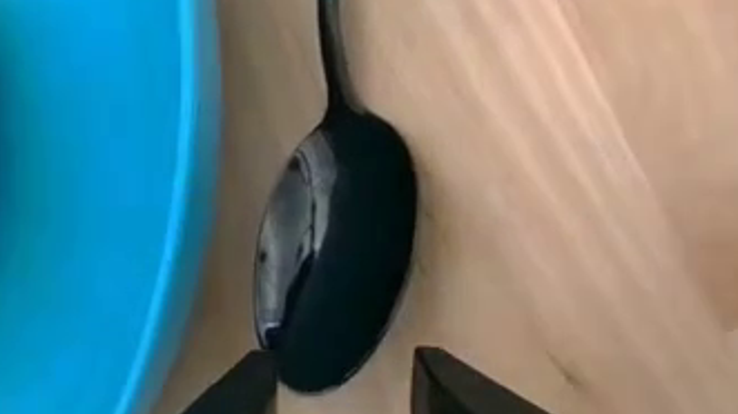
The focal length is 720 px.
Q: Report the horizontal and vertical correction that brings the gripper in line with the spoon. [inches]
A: right 0.1 / up 0.7
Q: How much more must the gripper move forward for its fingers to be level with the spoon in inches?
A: 0.9
